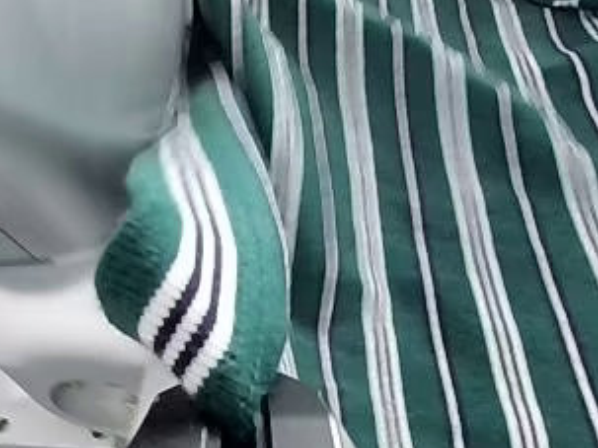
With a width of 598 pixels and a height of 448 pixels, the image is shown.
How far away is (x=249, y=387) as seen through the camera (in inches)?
2.83

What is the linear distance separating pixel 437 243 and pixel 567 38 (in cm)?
14.2

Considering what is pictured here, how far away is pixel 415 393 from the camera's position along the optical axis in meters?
0.18

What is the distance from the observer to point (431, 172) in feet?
0.80

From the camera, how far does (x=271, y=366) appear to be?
7.7 centimetres

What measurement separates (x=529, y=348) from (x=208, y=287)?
148 mm

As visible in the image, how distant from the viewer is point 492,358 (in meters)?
0.19

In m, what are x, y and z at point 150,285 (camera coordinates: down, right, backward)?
(0.008, -0.019, -0.076)

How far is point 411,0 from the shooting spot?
0.32 meters

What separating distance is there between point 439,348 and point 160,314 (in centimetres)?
13.7

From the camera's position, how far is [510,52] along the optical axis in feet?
0.97

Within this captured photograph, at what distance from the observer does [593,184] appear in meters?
0.24

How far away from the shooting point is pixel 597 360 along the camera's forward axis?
19.2cm

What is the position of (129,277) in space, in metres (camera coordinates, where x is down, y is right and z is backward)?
(0.007, -0.022, -0.077)

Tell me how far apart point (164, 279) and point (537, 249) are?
0.578 feet

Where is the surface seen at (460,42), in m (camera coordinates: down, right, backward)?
(-0.078, 0.071, -0.299)
